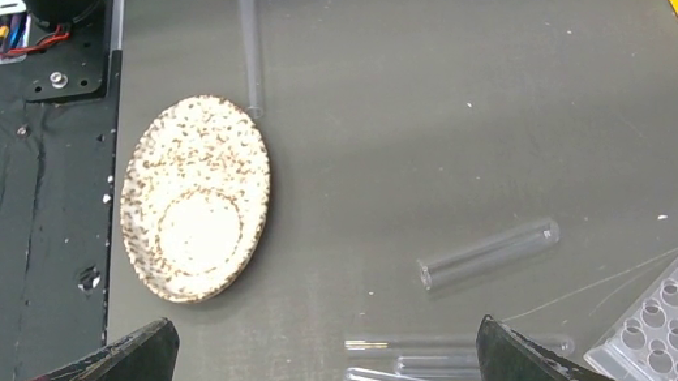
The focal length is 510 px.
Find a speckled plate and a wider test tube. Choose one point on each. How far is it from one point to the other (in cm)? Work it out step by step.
Speckled plate: pixel (196, 191), depth ≈ 38.8 cm
Wider test tube: pixel (528, 239), depth ≈ 35.9 cm
Offset in the image plane ≈ 24.5 cm
Depth offset = 38.8 - 35.9 = 2.9 cm
Straight-line distance = sqrt(offset in the image plane^2 + depth offset^2) = sqrt(24.5^2 + 2.9^2) = 24.7 cm
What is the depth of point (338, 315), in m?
0.354
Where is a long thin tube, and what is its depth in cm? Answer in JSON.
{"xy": [248, 1], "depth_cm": 44.8}
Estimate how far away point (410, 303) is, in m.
0.352
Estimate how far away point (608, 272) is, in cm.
34.7
